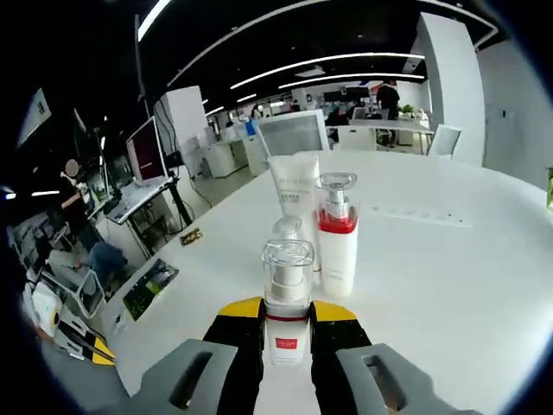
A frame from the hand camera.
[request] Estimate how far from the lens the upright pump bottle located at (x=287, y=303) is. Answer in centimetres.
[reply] 9.3 cm
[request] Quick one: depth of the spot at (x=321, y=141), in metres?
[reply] 1.046 m
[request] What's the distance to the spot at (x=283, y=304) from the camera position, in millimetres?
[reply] 93 mm
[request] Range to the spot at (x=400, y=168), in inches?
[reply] 23.1 in
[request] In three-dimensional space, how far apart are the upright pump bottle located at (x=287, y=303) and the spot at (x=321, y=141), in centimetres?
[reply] 110.3 cm
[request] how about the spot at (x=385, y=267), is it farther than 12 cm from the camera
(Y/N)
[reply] Y
